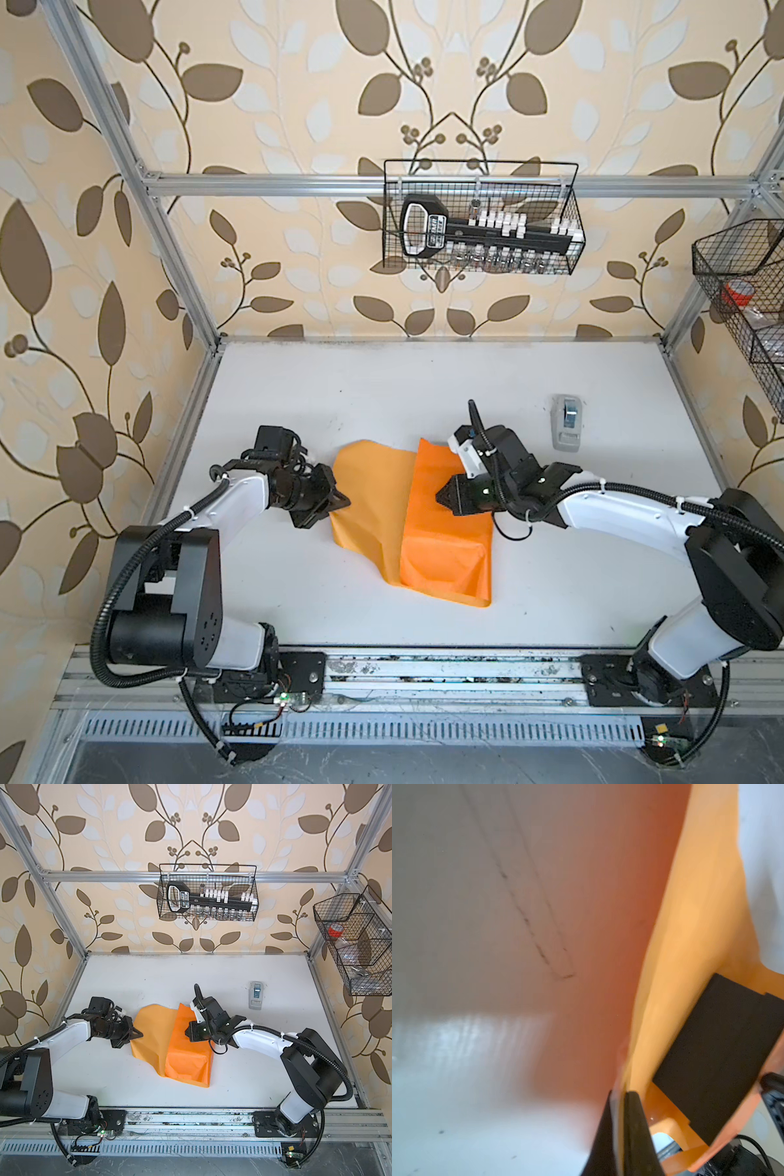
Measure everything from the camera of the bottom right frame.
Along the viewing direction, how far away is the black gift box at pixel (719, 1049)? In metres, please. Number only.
0.184

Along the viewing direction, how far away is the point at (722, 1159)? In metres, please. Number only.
0.423

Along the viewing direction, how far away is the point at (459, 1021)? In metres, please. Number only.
0.099

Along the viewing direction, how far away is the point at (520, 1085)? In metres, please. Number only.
0.131

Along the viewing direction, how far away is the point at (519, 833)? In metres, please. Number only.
0.081

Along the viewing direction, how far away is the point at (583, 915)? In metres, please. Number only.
0.105

